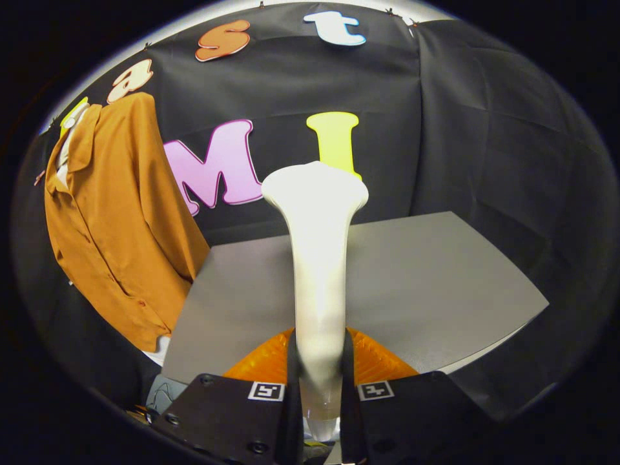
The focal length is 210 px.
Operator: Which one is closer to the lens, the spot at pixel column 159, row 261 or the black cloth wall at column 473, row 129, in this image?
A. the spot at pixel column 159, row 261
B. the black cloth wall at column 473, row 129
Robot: A
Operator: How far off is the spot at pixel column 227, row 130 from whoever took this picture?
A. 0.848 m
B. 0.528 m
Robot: B
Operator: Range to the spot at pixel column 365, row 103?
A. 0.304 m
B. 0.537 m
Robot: B
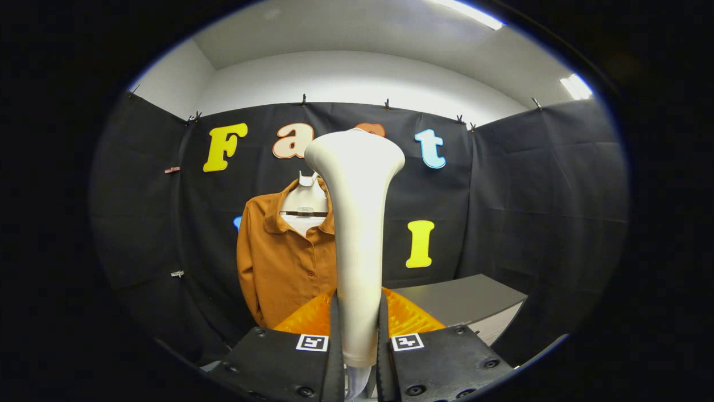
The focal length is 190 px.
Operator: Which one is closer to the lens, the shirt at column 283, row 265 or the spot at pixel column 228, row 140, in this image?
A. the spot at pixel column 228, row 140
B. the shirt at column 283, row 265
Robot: B
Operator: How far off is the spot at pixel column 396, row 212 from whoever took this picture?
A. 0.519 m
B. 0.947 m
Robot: B
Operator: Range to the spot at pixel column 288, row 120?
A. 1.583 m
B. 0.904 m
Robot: B
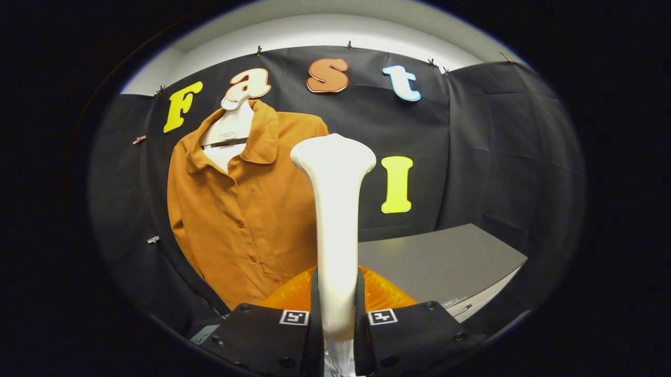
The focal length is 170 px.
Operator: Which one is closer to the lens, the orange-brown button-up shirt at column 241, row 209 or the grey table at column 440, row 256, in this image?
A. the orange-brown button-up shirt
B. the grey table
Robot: A
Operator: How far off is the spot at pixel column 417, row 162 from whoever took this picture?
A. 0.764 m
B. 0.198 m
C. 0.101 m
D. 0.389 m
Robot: A
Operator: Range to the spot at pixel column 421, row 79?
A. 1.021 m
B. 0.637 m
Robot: B
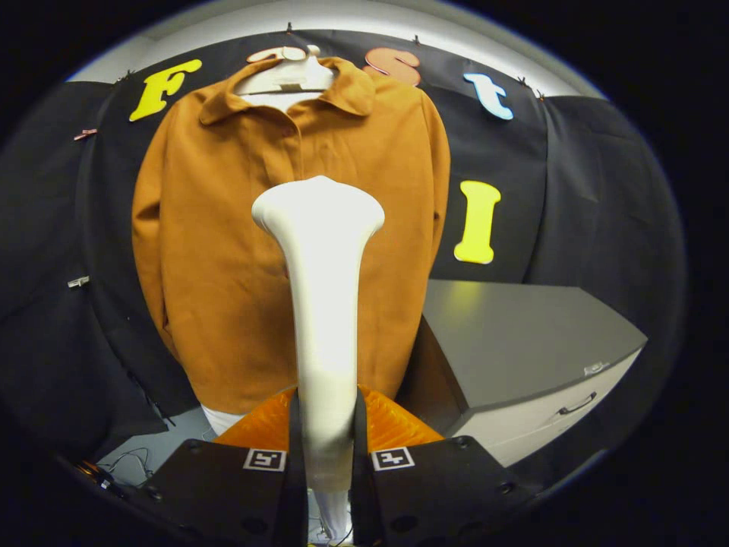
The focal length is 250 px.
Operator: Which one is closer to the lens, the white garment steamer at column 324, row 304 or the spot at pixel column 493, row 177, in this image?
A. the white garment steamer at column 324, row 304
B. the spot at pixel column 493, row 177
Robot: A
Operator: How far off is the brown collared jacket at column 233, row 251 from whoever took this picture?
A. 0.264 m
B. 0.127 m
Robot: A
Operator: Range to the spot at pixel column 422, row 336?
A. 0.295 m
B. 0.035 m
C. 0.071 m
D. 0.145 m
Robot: A
